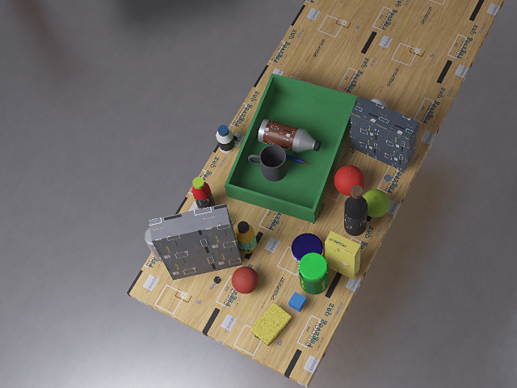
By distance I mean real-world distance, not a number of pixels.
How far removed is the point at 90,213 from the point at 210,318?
4.252 ft

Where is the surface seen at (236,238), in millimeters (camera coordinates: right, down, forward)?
(-59, 118, 2258)

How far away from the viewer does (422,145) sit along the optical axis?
7.882 feet

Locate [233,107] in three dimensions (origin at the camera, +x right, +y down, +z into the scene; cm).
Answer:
(-10.3, -36.4, 354.0)

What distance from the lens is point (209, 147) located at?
3470 mm

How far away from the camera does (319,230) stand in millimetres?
2320

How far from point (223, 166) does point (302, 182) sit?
0.770ft

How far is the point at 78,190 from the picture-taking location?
11.284ft

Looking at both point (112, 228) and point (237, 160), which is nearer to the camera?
point (237, 160)

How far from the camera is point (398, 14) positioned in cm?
259.5

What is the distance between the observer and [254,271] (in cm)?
223.2

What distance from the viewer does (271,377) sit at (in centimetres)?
305.4

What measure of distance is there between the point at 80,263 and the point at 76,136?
57.4 centimetres

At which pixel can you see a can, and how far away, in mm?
(306, 246), 2267 mm

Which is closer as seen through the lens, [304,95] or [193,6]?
[304,95]

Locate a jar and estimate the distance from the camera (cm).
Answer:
(313,273), 213.7 cm

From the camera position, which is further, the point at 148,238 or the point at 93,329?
the point at 93,329

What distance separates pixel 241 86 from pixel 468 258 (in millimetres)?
1179

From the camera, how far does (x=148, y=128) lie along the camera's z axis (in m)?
3.53
